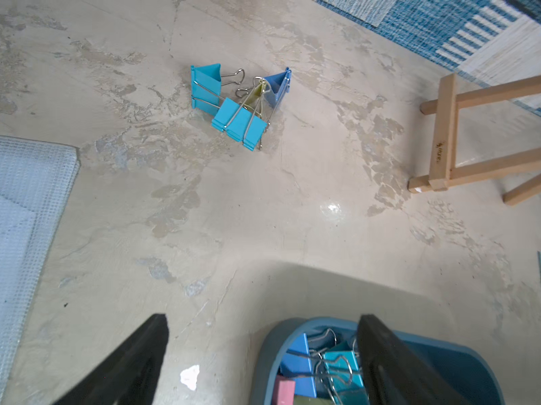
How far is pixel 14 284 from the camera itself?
174 mm

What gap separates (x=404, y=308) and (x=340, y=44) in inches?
15.09

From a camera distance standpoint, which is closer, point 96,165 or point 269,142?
point 96,165

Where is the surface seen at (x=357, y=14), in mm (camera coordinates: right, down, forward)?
(161, -330, 418)

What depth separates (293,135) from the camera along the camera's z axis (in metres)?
0.298

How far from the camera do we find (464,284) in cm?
33.1

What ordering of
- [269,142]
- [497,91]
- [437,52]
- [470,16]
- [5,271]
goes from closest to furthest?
[5,271] → [269,142] → [497,91] → [470,16] → [437,52]

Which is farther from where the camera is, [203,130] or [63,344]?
[203,130]

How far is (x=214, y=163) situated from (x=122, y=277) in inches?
5.31

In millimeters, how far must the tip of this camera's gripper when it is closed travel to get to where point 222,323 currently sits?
143

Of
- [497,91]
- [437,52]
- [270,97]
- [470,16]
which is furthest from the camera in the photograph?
[437,52]

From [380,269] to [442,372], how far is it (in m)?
0.117

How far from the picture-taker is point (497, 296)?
346 mm

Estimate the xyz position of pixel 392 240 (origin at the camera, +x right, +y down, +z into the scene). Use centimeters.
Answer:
(16.2, 4.7, 30.9)

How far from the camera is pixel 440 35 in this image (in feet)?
1.439

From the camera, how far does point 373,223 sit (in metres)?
0.305

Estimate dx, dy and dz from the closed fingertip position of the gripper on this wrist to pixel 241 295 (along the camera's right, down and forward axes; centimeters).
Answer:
(-2.7, 3.9, 13.4)

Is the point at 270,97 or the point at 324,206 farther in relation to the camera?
the point at 324,206

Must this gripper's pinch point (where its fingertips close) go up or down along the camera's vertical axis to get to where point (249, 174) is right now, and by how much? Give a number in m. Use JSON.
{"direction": "up", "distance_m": 0.078}

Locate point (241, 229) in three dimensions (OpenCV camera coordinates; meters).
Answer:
(-0.032, 0.027, 0.246)

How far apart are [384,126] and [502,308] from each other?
304 millimetres

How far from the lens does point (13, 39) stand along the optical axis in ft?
0.709

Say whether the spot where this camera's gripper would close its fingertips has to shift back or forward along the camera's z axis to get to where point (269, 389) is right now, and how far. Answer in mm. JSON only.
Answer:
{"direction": "forward", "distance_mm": 62}

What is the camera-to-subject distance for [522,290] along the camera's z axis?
1.205 ft

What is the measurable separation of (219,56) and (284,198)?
0.636 ft

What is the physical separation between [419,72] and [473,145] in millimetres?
162

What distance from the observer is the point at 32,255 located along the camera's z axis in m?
0.182
